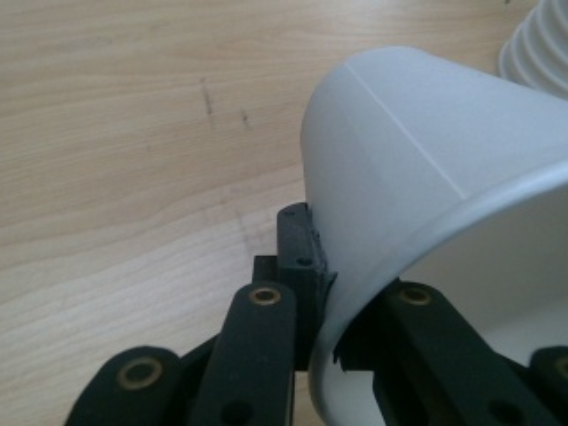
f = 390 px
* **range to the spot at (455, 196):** 62 mm.
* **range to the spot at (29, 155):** 226 mm.
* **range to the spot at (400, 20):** 292 mm.
